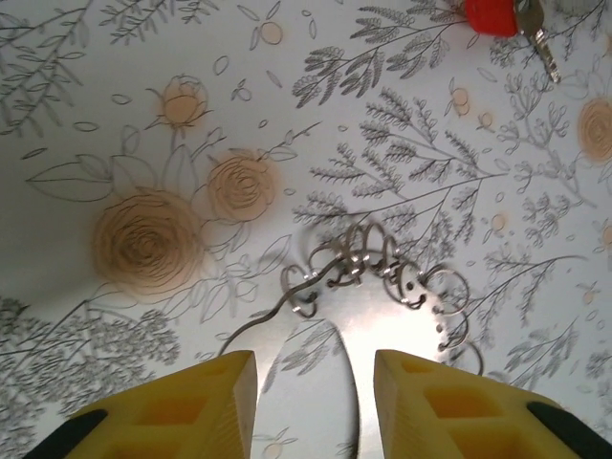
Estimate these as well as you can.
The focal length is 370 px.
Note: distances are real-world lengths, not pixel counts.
Question: How far is it from the spot at x=92, y=16 over to the spot at x=382, y=57? Tell me briefly.
Answer: ~11.8cm

Question: Find the depth of the spot at x=290, y=191. Tell me briefly.
Answer: It's 15.9cm away.

Question: Identify whichever of the spot at x=482, y=109 and the spot at x=151, y=200 lies farther from the camera. Tell me briefly.
Answer: the spot at x=482, y=109

Question: What's the distance between the spot at x=105, y=424 and the spot at x=151, y=200? Tell me briefly.
Answer: It's about 9.4cm.

Question: Give me the depth of the spot at x=382, y=57. Tell me briefly.
Answer: It's roughly 17.1cm from the lens.

Question: Compute the depth of the spot at x=105, y=424 in camera coordinates. Tell me briefly.
Answer: It's about 6.1cm away.

Question: How far is the spot at x=92, y=16 from me, looking through this camera? Tell me briefly.
Answer: About 13.1cm.

